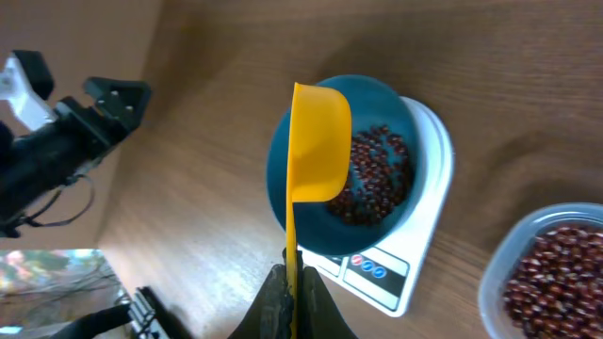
Between point 480,321 and point 31,275, the one that lies farther from the camera is point 31,275.
A straight line from point 179,32 to point 480,321 would be 836 mm long.
Point 354,220 is at a depth of 325 mm.
The z-distance from the camera to point 84,266 is 2420 mm.
Of point 171,276 and point 170,83, the camera is farther from point 170,83.
distance from point 171,276 to point 31,275 is roughly 2392 mm
The straight-line distance between point 170,83 and point 354,220 is 636 mm.
